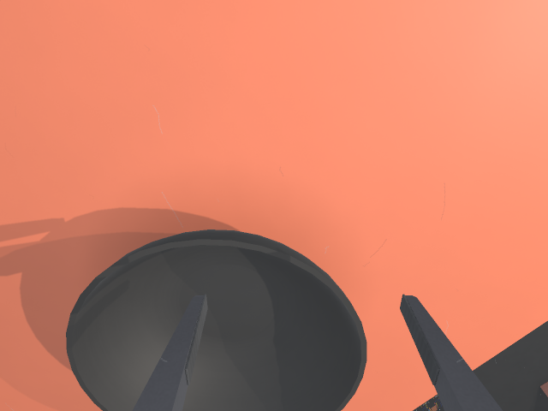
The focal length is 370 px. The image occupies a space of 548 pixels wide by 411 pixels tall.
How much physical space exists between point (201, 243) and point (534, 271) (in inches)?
8.45

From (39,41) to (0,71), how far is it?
2.6cm

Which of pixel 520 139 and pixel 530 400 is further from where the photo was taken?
pixel 530 400

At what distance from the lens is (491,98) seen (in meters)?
0.186

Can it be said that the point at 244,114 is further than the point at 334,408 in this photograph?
No

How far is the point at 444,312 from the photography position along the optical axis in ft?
0.821

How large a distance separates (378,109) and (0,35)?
0.606 feet

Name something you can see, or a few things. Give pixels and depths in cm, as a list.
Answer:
- bowl (247,333): 25.1 cm

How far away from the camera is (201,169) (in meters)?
0.202

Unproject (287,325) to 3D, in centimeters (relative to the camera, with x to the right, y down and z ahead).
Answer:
(0.9, 8.1, 24.6)

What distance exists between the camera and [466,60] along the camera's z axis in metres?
0.178

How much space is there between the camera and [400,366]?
27.4 centimetres

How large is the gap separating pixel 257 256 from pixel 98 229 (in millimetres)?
96

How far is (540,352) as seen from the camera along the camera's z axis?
1.541 meters

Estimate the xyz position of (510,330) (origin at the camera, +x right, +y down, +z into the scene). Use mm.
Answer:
(167, 89, 259)

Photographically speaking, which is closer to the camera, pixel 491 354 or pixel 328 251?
pixel 328 251

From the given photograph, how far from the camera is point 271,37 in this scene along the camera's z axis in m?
0.172

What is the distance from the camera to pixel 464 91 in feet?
0.605
